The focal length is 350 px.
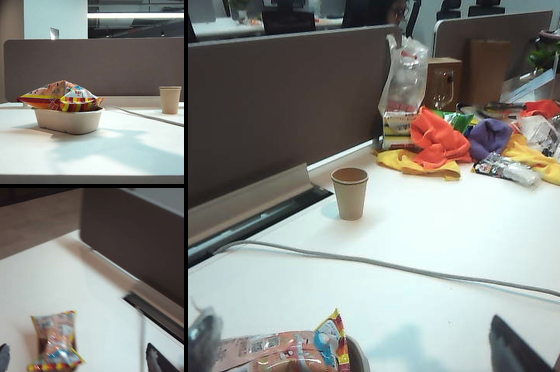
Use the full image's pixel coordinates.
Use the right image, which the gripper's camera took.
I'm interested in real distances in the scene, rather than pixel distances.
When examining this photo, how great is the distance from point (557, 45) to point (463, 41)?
423 millimetres

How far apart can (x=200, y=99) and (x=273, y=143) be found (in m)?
0.195

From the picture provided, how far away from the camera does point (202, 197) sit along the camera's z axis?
0.751 m

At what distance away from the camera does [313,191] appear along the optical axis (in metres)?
0.881

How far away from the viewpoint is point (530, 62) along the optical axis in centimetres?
149.1

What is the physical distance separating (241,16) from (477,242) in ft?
9.526

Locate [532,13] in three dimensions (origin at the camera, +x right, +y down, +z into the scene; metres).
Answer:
(0.782, -0.852, 1.723)

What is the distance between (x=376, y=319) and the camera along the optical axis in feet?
1.772

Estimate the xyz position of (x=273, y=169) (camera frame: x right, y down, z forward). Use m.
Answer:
(-0.245, -0.039, 0.862)

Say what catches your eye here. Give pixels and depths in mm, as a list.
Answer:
- cup [350, 193]: 729 mm

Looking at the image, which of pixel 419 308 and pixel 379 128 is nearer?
pixel 419 308

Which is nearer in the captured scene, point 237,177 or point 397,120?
point 237,177

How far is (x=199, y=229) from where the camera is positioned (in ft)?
2.388

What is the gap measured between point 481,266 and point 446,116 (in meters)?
0.522

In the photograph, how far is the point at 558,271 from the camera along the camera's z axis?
629 millimetres

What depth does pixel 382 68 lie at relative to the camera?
1023 millimetres

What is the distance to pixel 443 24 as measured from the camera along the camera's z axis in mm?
1207

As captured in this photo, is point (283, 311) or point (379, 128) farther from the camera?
point (379, 128)
